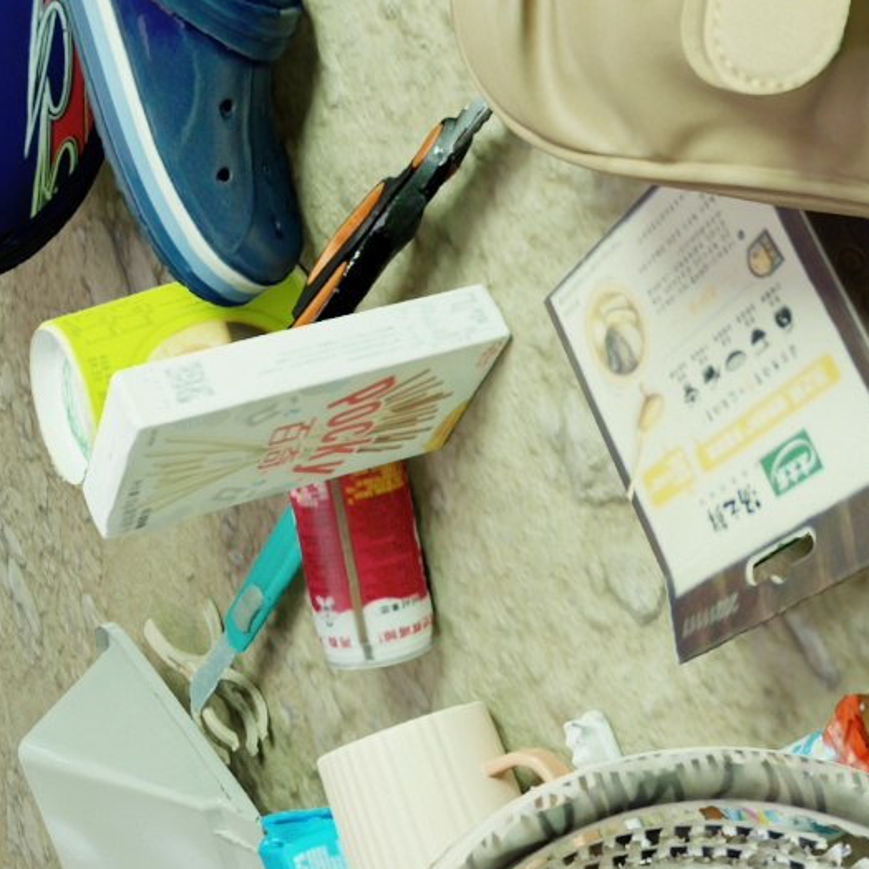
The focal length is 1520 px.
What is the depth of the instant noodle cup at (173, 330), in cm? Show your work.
Endpoints: (48, 456), (299, 267)
Real size: about 15.1 cm
Size in pixels = sqrt((299 - 48)^2 + (456 - 267)^2) = 314 px
Depth = focal length * real size / size in pixels = 1520 * 15.1 / 314 = 73.1 cm
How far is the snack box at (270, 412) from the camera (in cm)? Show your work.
Endpoints: (90, 463), (505, 347)
Real size: about 16.5 cm
Size in pixels = sqrt((505 - 90)^2 + (463 - 347)^2) = 431 px
Depth = focal length * real size / size in pixels = 1520 * 16.5 / 431 = 58.2 cm
